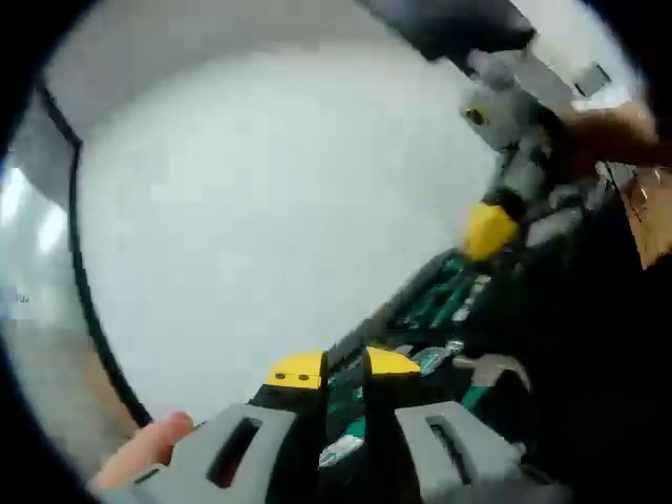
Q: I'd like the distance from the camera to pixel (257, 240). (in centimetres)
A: approximately 65.1 centimetres
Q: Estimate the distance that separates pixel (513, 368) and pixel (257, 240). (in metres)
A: approximately 0.674 metres
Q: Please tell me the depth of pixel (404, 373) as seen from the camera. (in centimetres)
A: approximately 8.2 centimetres
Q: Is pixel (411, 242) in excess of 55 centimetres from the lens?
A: yes
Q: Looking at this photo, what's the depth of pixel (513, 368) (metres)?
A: approximately 0.115 metres
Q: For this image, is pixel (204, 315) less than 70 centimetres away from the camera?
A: yes
